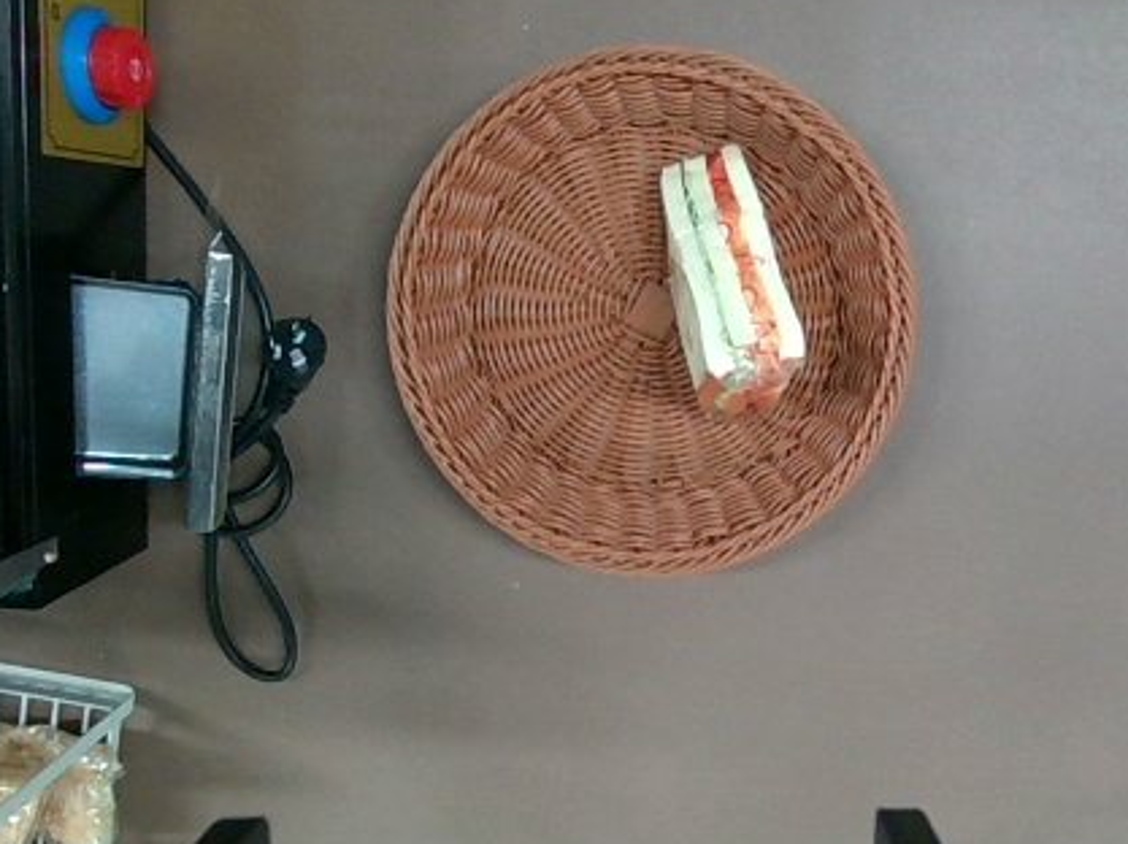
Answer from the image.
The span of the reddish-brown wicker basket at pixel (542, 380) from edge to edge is 29 cm.
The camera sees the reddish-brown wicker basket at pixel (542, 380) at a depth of 62 cm.
